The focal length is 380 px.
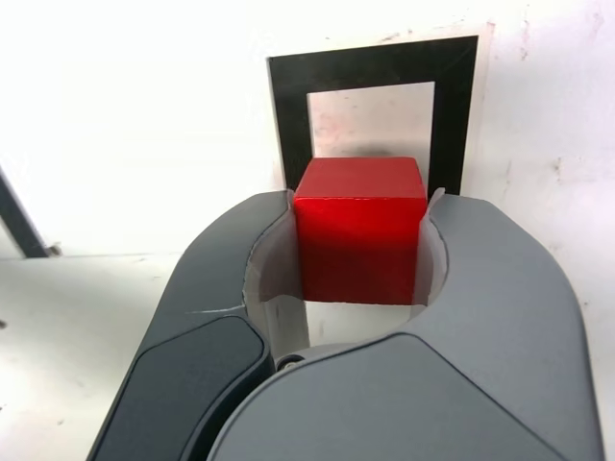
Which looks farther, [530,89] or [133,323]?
[133,323]

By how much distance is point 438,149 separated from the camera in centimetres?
19.6

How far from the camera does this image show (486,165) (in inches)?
7.83

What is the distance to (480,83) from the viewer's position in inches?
6.99

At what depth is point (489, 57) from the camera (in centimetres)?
17.1

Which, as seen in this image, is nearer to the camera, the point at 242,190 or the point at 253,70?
the point at 253,70

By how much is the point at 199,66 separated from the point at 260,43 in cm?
3.3

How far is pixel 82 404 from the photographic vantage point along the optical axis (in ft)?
1.149

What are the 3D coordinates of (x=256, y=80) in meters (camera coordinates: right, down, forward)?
(-0.024, -0.074, 0.184)

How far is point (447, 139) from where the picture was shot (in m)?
0.193

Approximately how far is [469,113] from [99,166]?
204 mm

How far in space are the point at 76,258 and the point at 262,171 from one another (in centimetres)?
14.9

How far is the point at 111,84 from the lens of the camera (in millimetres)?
190

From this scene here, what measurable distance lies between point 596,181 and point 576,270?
0.061 meters

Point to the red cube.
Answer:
(360,230)

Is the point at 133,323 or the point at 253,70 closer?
the point at 253,70

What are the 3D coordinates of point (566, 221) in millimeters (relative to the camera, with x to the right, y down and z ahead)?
(150, -6, 213)

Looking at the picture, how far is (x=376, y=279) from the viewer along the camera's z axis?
0.408 feet
